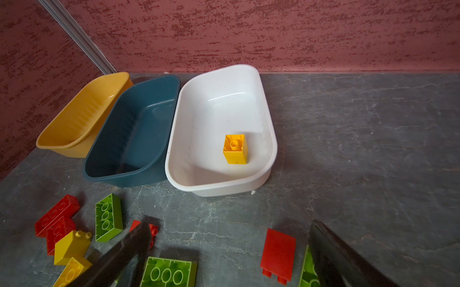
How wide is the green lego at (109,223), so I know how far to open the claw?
44 millimeters
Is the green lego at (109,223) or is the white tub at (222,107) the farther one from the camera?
The white tub
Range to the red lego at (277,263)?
173 millimeters
